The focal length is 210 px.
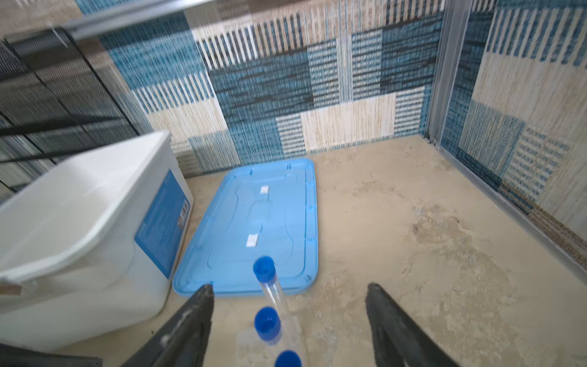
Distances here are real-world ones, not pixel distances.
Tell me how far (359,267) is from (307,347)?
0.12m

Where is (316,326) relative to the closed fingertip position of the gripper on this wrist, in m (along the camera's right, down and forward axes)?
(0.035, 0.125, 0.172)

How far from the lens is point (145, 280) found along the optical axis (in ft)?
0.97

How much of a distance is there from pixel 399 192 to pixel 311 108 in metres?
0.30

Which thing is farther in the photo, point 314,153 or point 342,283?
point 314,153

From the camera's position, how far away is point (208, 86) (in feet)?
1.76

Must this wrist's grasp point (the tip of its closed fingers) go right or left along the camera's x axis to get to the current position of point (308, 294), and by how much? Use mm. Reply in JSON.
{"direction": "right", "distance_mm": 26}

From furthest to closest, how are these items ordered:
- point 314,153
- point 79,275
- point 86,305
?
point 314,153, point 86,305, point 79,275

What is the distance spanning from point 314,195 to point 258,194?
13.6 cm

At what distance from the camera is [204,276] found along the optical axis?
13.77 inches

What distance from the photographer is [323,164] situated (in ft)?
1.78

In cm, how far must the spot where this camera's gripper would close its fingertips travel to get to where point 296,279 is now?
23.8

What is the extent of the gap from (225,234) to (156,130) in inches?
15.74

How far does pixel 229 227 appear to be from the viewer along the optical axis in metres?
0.42

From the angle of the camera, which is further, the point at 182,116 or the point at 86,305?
the point at 182,116

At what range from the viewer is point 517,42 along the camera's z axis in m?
0.34

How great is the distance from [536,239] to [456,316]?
176 millimetres

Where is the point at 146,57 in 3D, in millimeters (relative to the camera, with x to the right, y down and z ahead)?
(-348, -281, 500)

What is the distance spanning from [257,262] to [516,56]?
0.51m

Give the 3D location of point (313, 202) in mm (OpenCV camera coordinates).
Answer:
(48, 42, 430)

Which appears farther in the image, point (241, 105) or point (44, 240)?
point (241, 105)

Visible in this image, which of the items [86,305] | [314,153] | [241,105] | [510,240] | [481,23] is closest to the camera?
[86,305]

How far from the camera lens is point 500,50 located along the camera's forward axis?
14.44 inches

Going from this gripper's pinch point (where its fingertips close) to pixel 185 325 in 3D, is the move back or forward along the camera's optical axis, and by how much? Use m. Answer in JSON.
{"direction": "back", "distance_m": 0.024}

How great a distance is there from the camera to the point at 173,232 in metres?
0.39

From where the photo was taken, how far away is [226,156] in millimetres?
645

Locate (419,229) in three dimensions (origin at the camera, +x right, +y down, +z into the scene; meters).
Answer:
(0.214, 0.075, 0.342)
